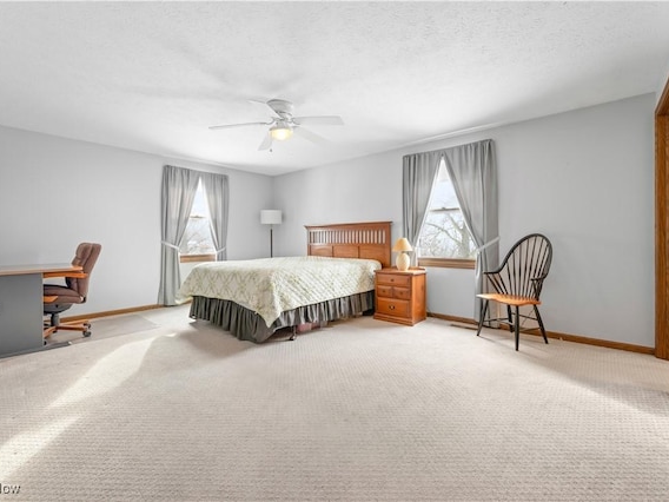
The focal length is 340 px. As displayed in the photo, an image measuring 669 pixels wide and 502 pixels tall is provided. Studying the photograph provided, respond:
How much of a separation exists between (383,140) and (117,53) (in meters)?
3.21

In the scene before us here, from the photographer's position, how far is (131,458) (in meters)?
1.66

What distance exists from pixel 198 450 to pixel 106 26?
263 centimetres

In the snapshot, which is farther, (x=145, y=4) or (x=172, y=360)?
(x=172, y=360)

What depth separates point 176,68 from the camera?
2675mm

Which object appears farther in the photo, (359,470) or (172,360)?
(172,360)

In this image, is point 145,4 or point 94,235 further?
point 94,235

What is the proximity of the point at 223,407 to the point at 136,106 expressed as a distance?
10.1ft

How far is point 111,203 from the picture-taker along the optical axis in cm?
484

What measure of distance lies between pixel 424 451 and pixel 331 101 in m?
3.03

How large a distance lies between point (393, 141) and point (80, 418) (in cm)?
444

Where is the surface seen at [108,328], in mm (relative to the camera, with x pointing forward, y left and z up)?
(4183, 2814, -963)

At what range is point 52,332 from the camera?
3.77 metres

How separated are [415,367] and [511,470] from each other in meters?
1.32

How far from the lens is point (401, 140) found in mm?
4709

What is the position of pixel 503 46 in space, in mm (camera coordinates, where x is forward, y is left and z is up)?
(2434, -1214, 1467)

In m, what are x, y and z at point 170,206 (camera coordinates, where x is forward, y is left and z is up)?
(5.40, 2.64, 0.71)

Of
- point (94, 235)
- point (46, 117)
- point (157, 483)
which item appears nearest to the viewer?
point (157, 483)

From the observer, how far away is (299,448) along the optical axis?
1.75m

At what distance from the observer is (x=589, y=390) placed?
244 cm

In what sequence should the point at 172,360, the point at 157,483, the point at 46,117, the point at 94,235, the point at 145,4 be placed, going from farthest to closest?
1. the point at 94,235
2. the point at 46,117
3. the point at 172,360
4. the point at 145,4
5. the point at 157,483

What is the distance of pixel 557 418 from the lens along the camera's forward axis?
2053 millimetres

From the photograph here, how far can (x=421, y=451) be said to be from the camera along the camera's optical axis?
1729 mm
